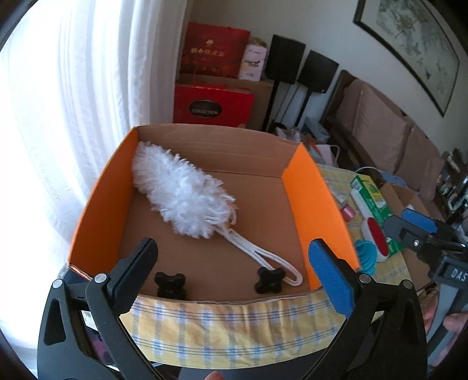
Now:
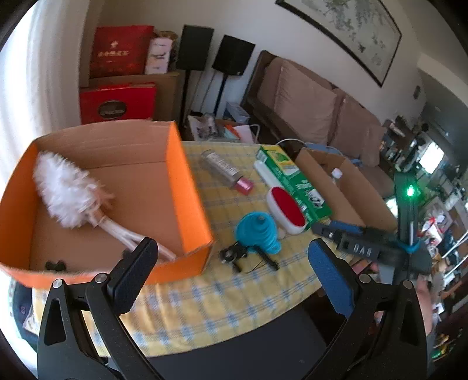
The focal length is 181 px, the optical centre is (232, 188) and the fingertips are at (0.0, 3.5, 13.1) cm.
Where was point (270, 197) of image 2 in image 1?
[366, 226]
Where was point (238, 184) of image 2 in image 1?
[344, 211]
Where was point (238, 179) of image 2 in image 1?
[344, 207]
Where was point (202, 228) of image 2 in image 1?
[351, 250]
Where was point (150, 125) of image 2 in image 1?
[277, 141]
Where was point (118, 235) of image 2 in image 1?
[248, 250]
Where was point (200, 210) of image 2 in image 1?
[346, 233]
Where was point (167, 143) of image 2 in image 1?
[289, 161]
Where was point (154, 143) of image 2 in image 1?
[277, 159]
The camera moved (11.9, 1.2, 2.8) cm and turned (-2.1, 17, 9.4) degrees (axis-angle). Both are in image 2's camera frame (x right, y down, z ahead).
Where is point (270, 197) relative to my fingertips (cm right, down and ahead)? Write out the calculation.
Match in image 1: (366, 226)
Lens distortion: too large to triangulate
Depth ≈ 34.4 cm
Right of the camera ≈ 7.4 cm
Down from the camera ≈ 1.7 cm
Offset = (right, down, depth) - fingertips = (7.4, 1.7, 34.4) - (0.0, 3.5, 13.1) = (7.4, -1.8, 21.3) cm
If I closed now, would that point be between the fingertips? no
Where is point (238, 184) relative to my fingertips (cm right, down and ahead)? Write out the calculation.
Match in image 1: (344, 211)
Lens distortion: too large to triangulate
Depth ≈ 34.7 cm
Right of the camera = (x - centre x) × depth / focal length = (238 - 232) × 34.7 / 181 = 1.2 cm
Down from the camera = (y - centre y) × depth / focal length = (184 - 188) × 34.7 / 181 = -0.8 cm
Offset = (right, down, depth) - fingertips = (1.2, -0.8, 34.7) - (0.0, 3.5, 13.1) = (1.2, -4.3, 21.6) cm
If I closed now, would that point be between the fingertips? no
